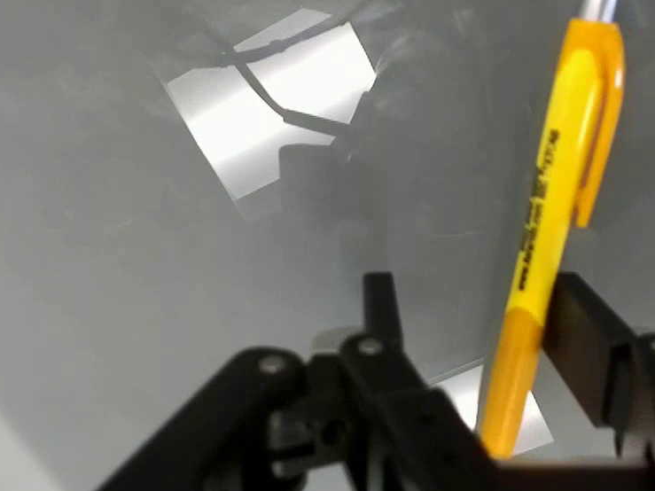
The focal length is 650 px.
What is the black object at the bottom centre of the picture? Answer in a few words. Part of a robot gripper
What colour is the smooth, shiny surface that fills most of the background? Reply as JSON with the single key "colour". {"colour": "grey"}
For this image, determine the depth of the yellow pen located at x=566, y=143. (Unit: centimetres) 13.8
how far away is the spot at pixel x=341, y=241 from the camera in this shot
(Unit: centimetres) 17.1
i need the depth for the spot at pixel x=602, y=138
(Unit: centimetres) 14.3
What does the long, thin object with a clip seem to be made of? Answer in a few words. Plastic
